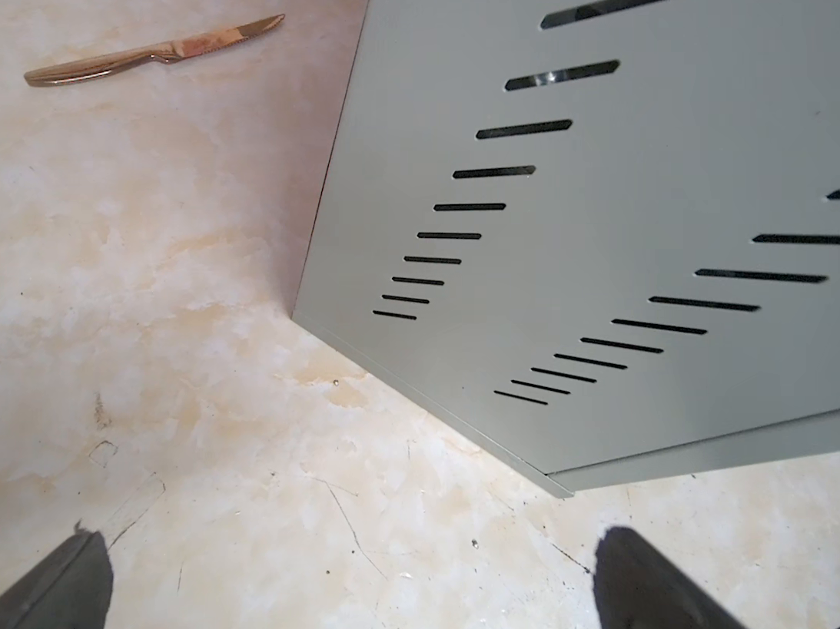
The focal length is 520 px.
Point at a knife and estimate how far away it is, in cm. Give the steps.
Position in the image: (152, 55)
Edge pixels: (27, 83), (278, 27)
Size in the image = sqrt((278 - 27)^2 + (83 - 27)^2) = 257 px
True size ≈ 20.6 cm
Distance = focal length * true size / size in the image = 520 * 20.6 / 257 = 41.7 cm
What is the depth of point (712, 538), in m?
0.345
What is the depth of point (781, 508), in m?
0.364
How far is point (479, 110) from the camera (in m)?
0.153
